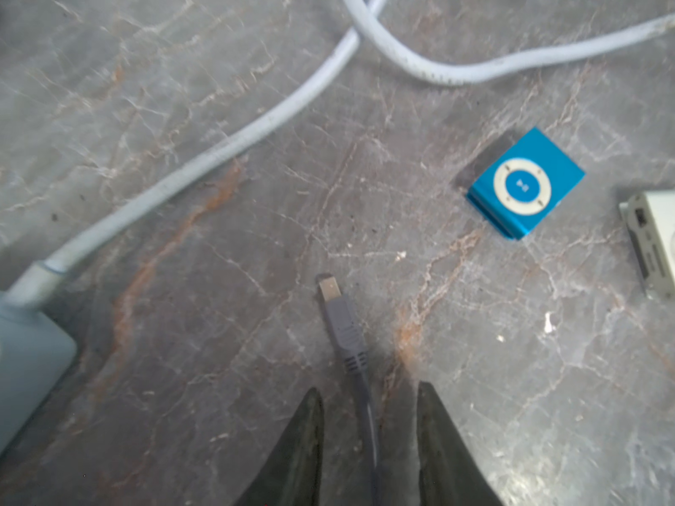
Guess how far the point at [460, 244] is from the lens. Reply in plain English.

Relative to the camera, the point at [460, 244] sits at a depth of 11.5 cm.

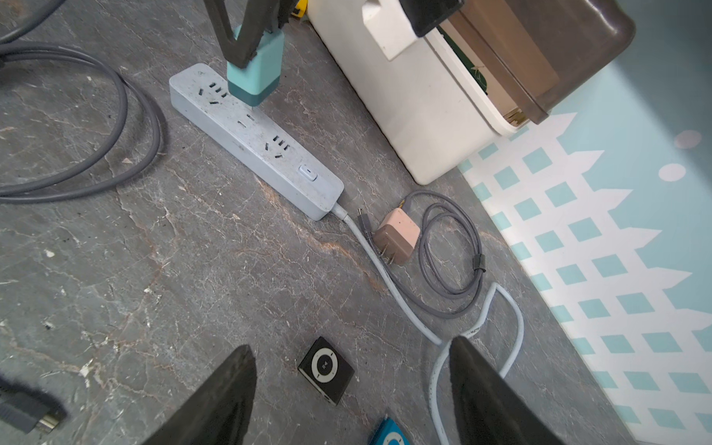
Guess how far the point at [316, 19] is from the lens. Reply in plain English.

Relative to the camera, the point at [316, 19] sits at a depth of 37.3 cm.

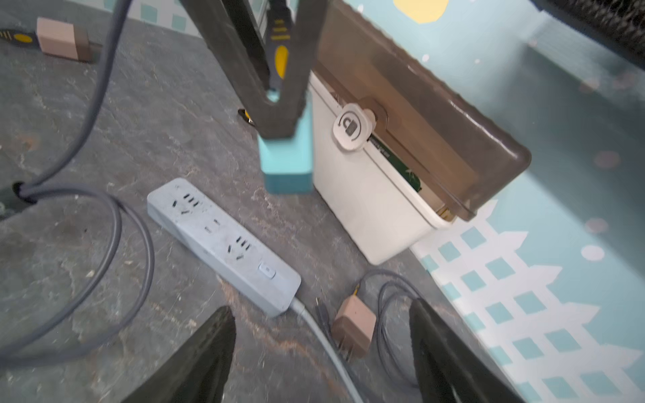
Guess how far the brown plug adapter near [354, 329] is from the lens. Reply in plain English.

Relative to the camera, the brown plug adapter near [354, 329] sits at a depth of 25.1 cm.

